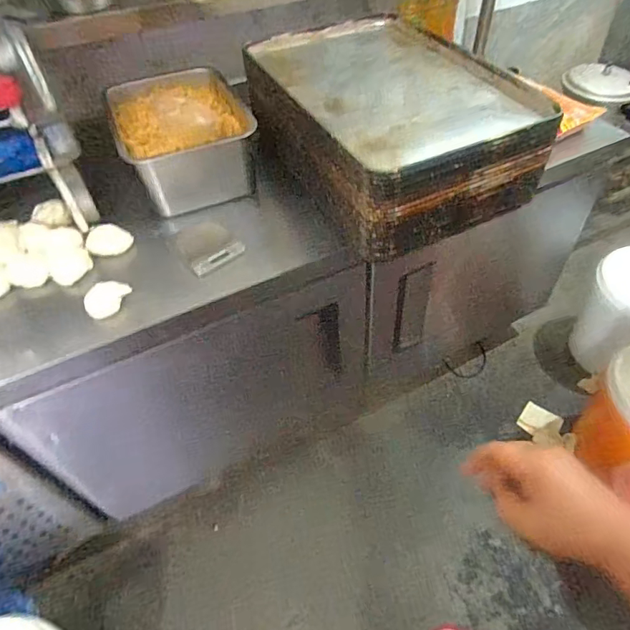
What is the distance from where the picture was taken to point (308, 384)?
4.589 feet

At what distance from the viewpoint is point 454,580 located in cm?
121.0

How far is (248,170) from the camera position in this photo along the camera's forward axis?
3.250 feet

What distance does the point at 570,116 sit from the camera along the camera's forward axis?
3.586 feet

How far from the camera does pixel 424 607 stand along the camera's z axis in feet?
3.892

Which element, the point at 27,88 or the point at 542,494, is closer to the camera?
the point at 542,494

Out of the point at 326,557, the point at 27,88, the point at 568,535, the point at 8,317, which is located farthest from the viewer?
the point at 326,557

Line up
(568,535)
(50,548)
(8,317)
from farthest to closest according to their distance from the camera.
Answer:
(50,548) → (8,317) → (568,535)

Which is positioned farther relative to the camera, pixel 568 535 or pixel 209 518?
pixel 209 518

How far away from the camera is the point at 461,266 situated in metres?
1.565

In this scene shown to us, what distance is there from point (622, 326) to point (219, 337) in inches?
48.33

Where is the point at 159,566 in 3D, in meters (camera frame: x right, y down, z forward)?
(-0.414, 0.674, 1.275)

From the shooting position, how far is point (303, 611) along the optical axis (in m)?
1.231

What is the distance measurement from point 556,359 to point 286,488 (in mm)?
1035

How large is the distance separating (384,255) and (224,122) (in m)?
0.444

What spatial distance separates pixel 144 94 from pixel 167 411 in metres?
0.828

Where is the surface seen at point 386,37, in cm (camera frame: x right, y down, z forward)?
(16.7, -63.7, 106.5)

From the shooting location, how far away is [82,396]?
1.216 meters

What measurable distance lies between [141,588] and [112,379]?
550 mm

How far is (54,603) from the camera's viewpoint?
1160 mm

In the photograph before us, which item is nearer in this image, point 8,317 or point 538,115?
point 538,115

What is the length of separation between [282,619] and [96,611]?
465 millimetres

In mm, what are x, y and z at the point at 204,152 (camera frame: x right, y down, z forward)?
(-216, -319, 933)
